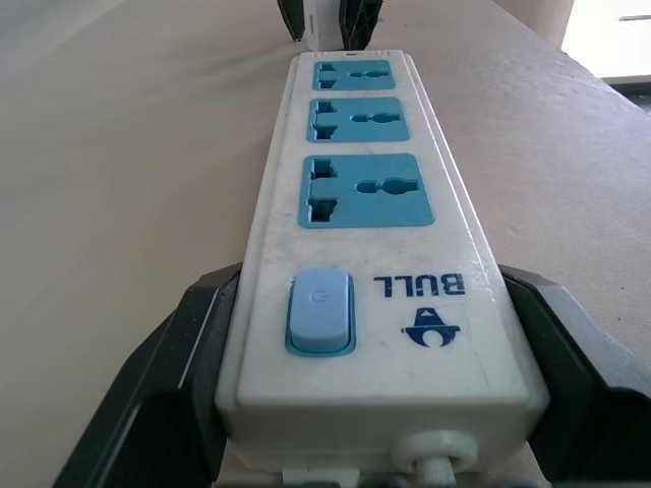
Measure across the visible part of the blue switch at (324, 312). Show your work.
True size ≈ 1.2 cm
Edges: (289, 312), (353, 312)
Size in the image = 353 − 289 = 64 px
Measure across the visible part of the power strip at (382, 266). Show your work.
True size ≈ 5.8 cm
Edges: (231, 327), (480, 227)
Size in the image = √((480 − 231)² + (327 − 227)²) = 268 px
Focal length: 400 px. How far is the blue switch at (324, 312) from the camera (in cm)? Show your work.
Distance from the camera = focal length × true size / size in the image = 400 × 1.2 / 64 = 7.5 cm
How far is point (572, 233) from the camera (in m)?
0.132
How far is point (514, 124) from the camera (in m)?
0.194
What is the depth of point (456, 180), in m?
0.107
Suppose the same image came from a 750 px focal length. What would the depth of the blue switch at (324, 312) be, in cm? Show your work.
Distance from the camera = focal length × true size / size in the image = 750 × 1.2 / 64 = 14.1 cm
